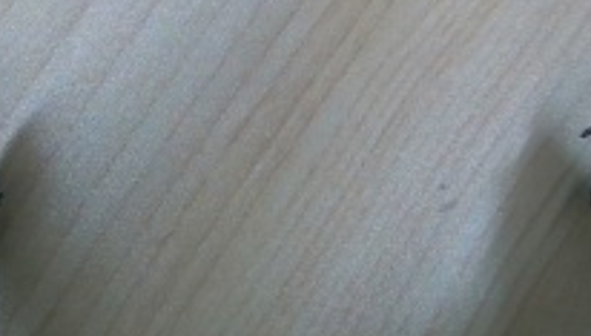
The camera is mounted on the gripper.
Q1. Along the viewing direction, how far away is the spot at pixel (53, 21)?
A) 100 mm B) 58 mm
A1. A) 100 mm

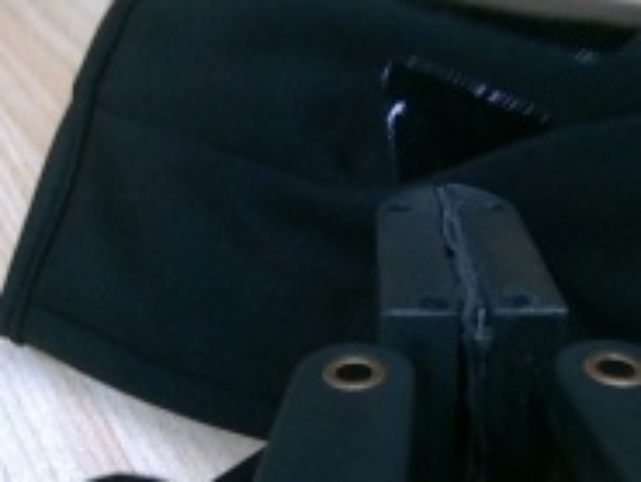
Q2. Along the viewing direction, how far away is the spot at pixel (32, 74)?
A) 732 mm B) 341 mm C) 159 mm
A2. C) 159 mm

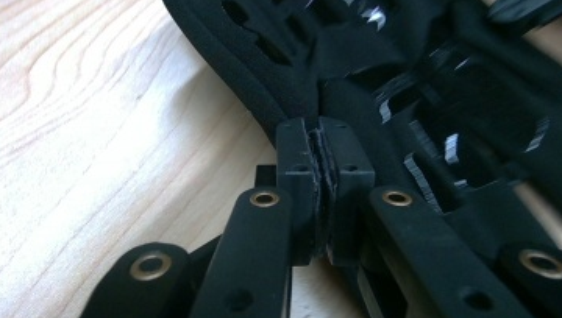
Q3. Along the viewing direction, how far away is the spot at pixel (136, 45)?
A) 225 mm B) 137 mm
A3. B) 137 mm

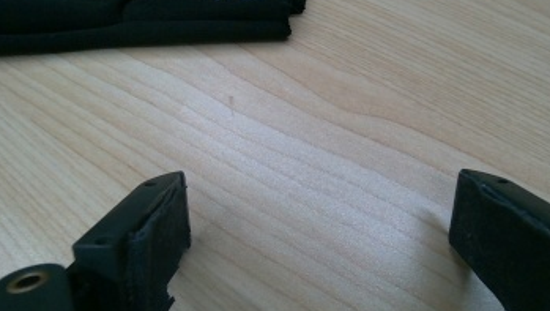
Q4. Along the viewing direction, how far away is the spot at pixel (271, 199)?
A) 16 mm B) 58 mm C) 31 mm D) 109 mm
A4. D) 109 mm

